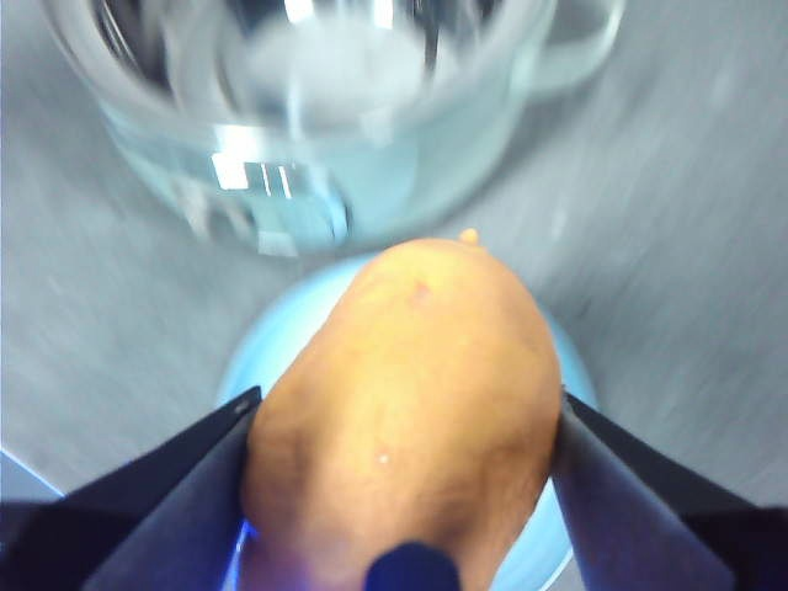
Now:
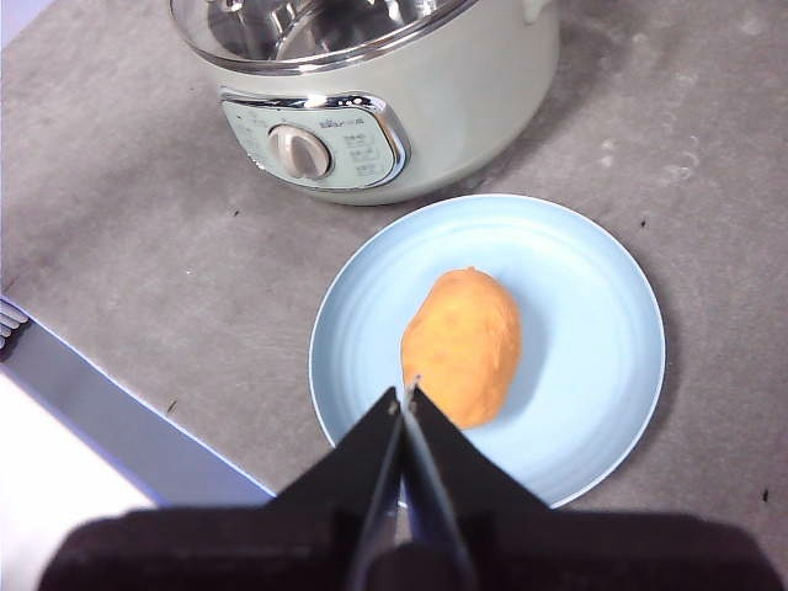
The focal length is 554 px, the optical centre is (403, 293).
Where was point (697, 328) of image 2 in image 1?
hidden
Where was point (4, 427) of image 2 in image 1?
out of view
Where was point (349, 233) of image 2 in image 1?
[263, 265]
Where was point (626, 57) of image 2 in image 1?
[590, 99]
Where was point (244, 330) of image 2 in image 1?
[131, 374]
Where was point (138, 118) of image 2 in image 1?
out of view
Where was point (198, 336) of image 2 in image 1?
[73, 374]
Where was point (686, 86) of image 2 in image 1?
[645, 154]
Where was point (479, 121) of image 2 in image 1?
[434, 192]
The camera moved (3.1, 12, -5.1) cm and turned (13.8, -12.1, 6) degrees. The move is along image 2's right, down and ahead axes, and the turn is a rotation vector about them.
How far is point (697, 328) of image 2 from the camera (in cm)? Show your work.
In image 1: hidden, so can't triangulate
Estimated depth: about 31.5 cm
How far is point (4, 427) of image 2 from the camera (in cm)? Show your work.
In image 1: out of view, so can't triangulate
Estimated depth: about 42.9 cm
